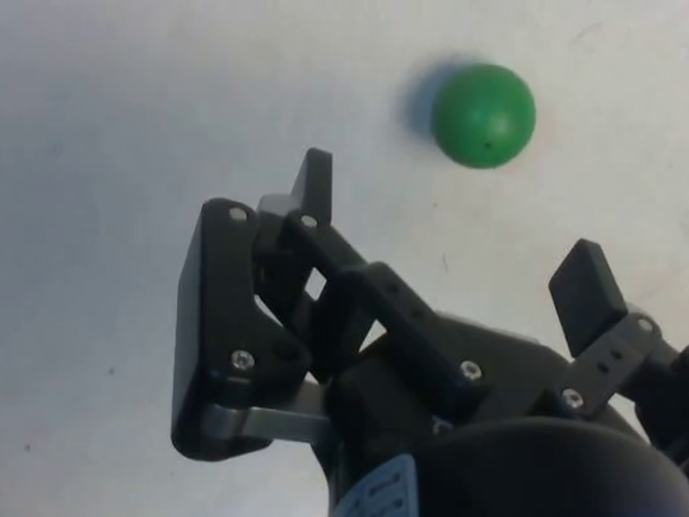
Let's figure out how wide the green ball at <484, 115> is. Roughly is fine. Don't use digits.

four centimetres

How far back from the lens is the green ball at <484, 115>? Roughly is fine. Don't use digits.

thirty-two centimetres

